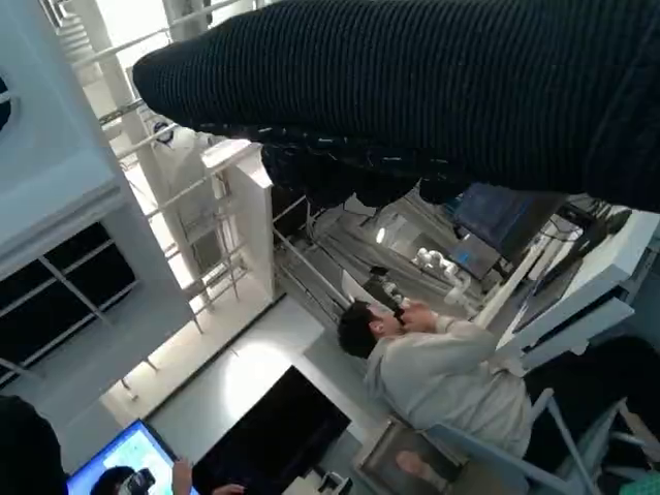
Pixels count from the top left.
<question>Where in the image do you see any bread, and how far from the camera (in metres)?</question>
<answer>I can't spot any bread.</answer>
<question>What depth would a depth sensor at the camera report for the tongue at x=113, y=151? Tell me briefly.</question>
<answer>I can't see the tongue here.</answer>
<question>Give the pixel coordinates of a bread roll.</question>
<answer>This photo doesn't show any bread roll.</answer>
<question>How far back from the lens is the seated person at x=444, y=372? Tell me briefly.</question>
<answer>Depth: 1.27 meters.</answer>
